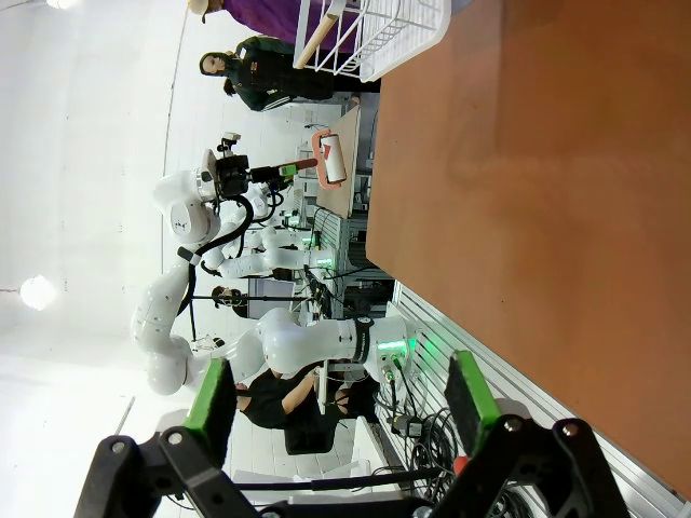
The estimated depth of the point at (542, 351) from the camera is 0.45 m.
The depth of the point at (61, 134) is 3.51 m.
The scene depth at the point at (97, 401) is 3.03 m.
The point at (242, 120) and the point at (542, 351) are 4.24 m apart.
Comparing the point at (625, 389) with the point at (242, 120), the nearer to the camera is the point at (625, 389).
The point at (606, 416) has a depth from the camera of 0.33 m.
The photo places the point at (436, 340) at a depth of 0.91 m.
